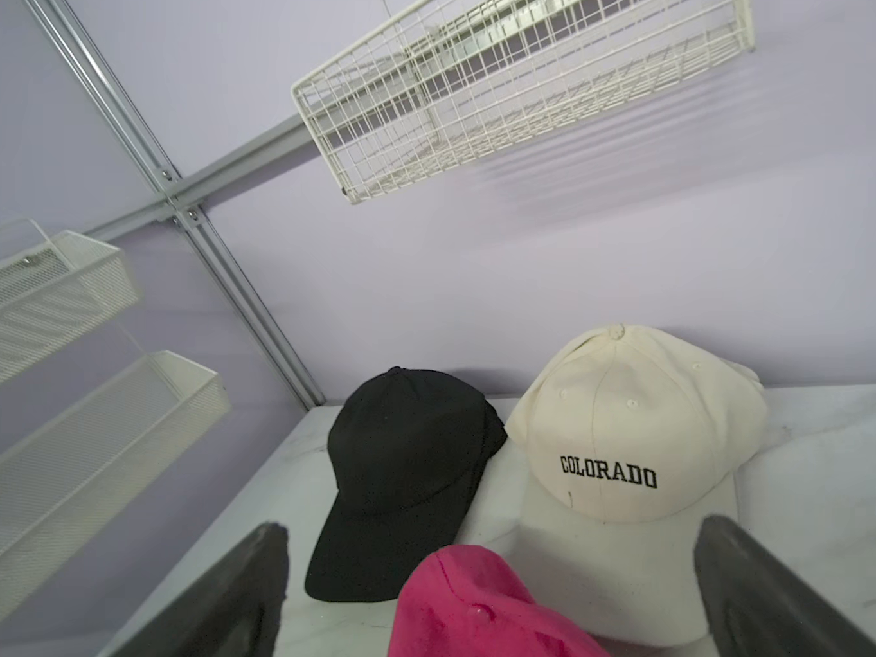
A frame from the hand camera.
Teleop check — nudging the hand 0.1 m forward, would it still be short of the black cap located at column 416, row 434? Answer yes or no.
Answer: yes
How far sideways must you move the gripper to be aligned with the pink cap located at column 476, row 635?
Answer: left by 0.009 m
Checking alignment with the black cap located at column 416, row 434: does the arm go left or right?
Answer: left
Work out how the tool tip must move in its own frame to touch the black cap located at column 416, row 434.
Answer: left by 0.075 m / down by 0.222 m / forward by 0.268 m
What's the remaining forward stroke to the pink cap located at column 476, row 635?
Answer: 0.089 m
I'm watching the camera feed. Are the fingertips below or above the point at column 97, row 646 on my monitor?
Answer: above
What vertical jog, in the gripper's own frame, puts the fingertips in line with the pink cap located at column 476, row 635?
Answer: down by 0.207 m
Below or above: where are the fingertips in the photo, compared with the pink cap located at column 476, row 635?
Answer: above
